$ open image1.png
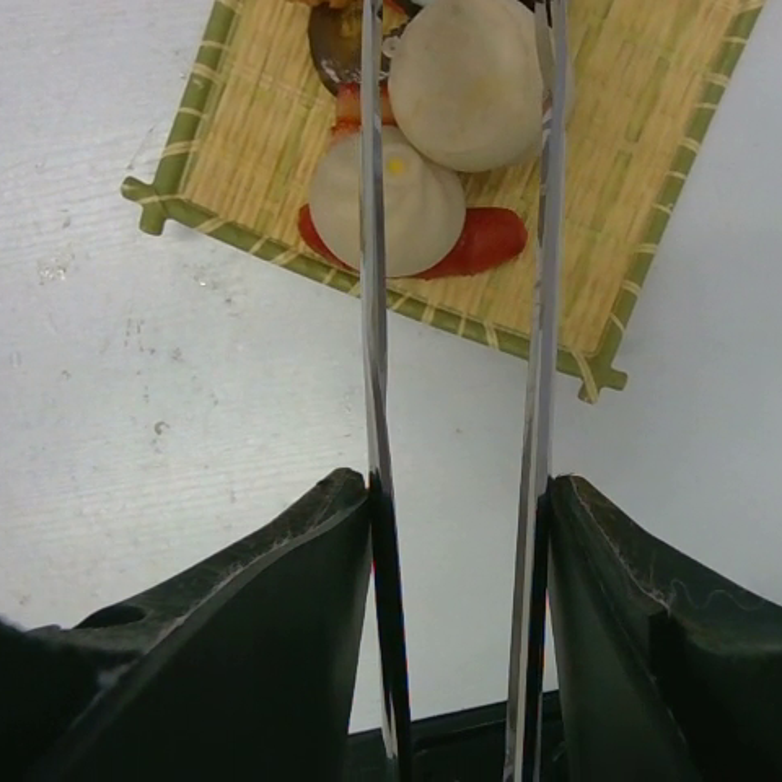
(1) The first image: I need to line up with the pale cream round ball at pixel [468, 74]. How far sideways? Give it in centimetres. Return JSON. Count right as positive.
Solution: {"right_cm": 0.3}
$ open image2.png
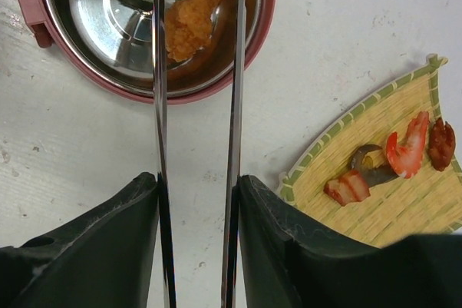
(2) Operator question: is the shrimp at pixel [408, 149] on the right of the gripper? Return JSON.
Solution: {"estimate": true}
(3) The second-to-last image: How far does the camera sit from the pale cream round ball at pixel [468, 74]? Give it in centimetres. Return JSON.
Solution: {"estimate_cm": 23.2}
